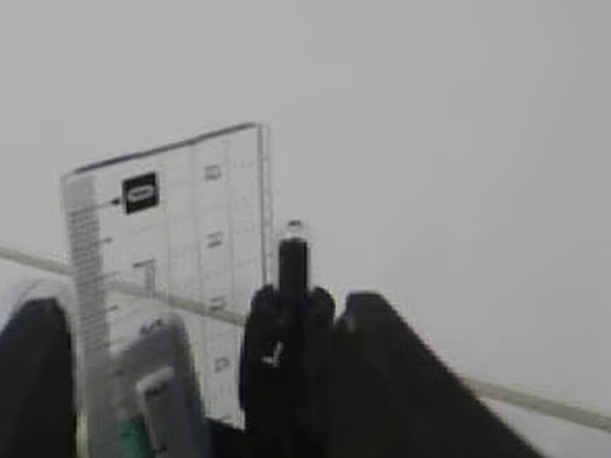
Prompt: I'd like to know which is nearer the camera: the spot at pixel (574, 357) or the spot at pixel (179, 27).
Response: The spot at pixel (574, 357)

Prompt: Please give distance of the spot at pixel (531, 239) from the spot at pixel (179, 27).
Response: ~15.4 cm

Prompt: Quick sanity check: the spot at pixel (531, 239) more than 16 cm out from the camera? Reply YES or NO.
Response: YES

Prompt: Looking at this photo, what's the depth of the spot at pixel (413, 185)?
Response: ~32.9 cm

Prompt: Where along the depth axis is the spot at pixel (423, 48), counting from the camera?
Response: ~37.4 cm

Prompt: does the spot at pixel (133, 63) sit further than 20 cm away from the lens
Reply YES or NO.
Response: YES

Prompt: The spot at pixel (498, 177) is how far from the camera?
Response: ~33.3 cm

